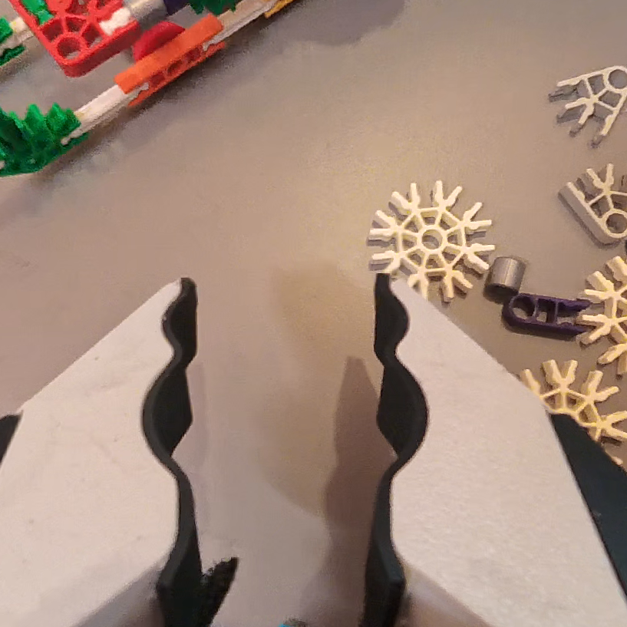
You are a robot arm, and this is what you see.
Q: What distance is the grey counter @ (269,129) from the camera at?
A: Around 206 mm.
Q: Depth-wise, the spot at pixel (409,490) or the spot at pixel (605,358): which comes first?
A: Pretty sure it's the spot at pixel (409,490).
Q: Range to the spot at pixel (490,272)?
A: Somewhere near 194 mm.
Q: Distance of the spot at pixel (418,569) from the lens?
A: The depth is 69 mm.
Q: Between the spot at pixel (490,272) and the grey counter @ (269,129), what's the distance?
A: Just about 85 mm.
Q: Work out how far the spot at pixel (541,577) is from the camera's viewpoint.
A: Around 68 mm.
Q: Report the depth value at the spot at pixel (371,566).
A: The depth is 84 mm.
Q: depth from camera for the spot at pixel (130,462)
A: Somewhere near 82 mm.
